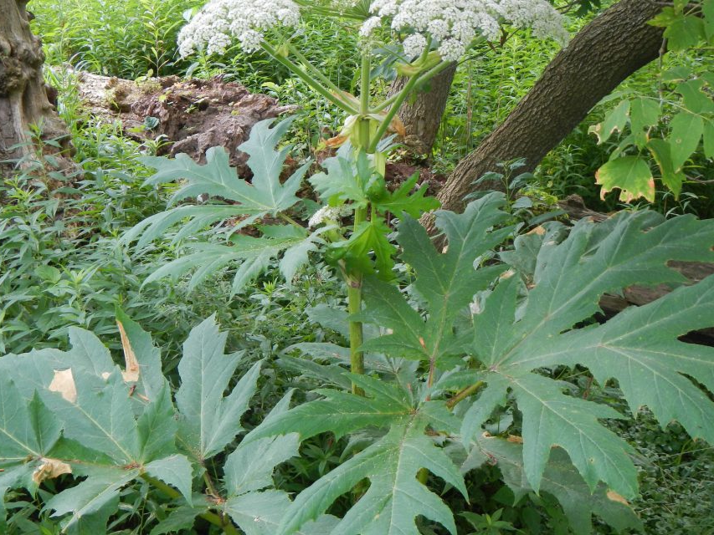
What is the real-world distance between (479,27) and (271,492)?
1.13 m

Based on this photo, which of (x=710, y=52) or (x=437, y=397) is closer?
(x=437, y=397)

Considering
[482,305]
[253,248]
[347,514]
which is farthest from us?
[482,305]

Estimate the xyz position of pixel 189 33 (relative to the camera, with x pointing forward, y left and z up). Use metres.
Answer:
(1.81, 0.45, 0.63)

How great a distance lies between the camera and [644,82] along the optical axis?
17.7 ft

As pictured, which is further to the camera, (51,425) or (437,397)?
(437,397)

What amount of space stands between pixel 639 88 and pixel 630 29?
7.65 feet

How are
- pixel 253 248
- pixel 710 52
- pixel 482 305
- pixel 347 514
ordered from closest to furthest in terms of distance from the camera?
1. pixel 347 514
2. pixel 253 248
3. pixel 482 305
4. pixel 710 52

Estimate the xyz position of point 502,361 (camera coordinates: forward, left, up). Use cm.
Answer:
(151, -32, -21)

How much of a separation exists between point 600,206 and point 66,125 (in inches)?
140

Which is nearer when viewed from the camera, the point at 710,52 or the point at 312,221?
the point at 312,221

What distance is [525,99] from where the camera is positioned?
3.56 meters

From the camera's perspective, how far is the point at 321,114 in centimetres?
450

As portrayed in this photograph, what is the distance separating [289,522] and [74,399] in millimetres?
648

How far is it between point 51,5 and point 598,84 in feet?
19.2

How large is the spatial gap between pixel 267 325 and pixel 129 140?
216 centimetres

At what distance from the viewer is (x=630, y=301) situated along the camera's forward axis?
3193 millimetres

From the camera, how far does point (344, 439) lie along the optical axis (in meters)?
2.05

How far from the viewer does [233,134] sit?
13.6 ft

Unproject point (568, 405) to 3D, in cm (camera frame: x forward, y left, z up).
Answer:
(135, -42, -27)

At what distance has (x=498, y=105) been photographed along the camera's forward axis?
530 centimetres

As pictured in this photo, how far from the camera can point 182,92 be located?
4.71m

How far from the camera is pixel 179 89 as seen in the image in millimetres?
4785
